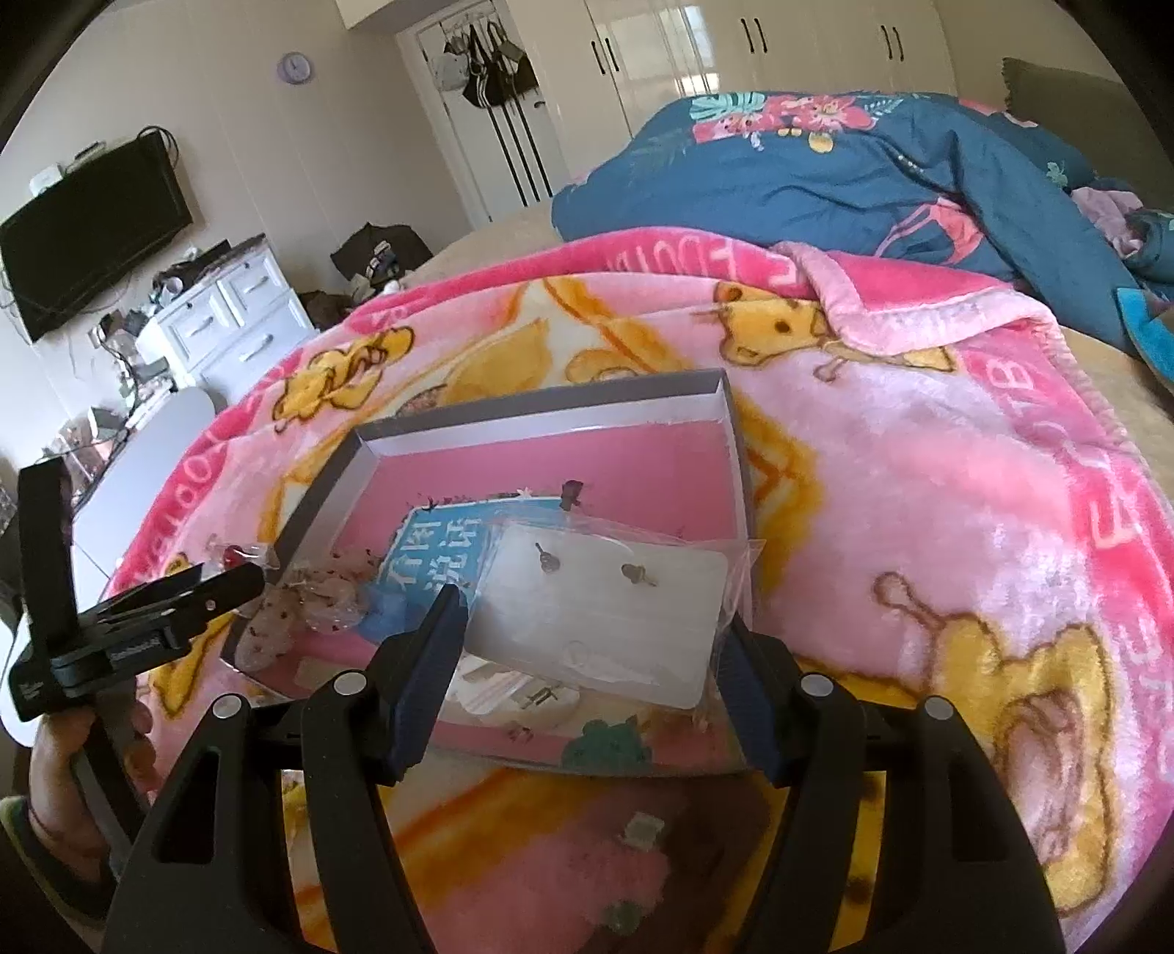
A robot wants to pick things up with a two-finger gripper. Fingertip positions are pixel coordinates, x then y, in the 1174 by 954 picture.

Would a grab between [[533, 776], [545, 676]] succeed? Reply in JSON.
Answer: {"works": false, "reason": "blocked"}

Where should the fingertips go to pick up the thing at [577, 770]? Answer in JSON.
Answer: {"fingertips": [[599, 809], [605, 748]]}

